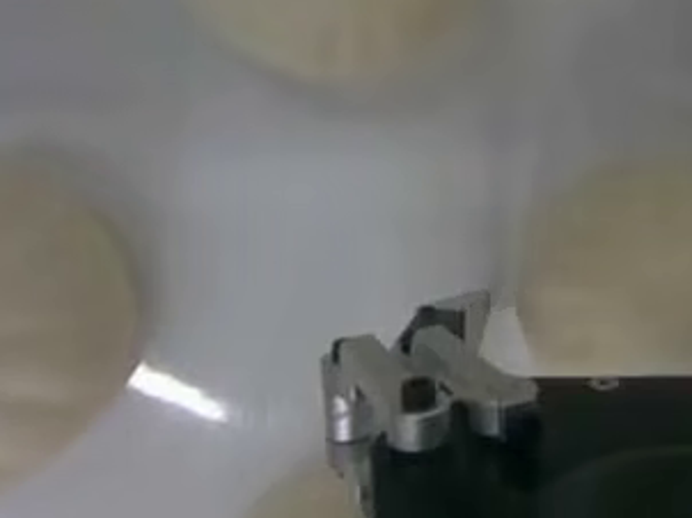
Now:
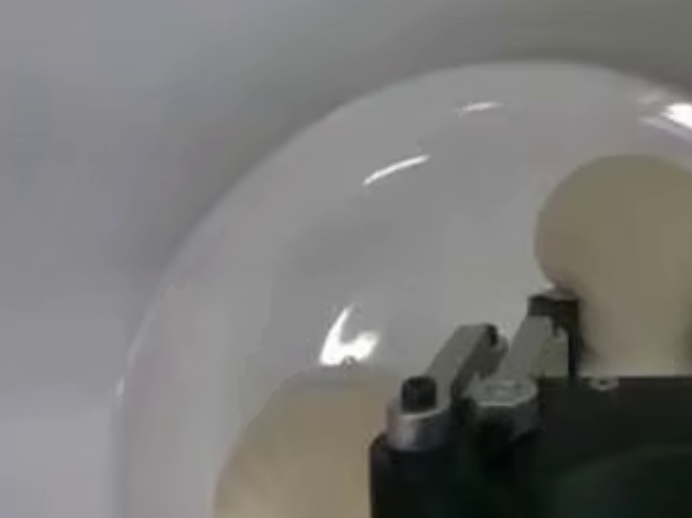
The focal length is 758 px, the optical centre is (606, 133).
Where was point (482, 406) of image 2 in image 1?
on the gripper
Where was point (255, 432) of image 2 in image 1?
out of view
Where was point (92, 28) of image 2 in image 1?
out of view
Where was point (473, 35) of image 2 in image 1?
out of view
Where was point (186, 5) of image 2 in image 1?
out of view
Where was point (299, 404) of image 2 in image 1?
out of view
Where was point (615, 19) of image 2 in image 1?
out of view
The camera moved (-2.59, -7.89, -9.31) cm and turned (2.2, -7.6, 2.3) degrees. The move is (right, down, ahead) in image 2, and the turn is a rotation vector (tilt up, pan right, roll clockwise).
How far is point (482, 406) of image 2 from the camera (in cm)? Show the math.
In image 1: it moves with the camera, so can't triangulate
Depth by eye ≈ 14.7 cm
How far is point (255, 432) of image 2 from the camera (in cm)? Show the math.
In image 1: out of view, so can't triangulate
Depth by eye ≈ 29.6 cm
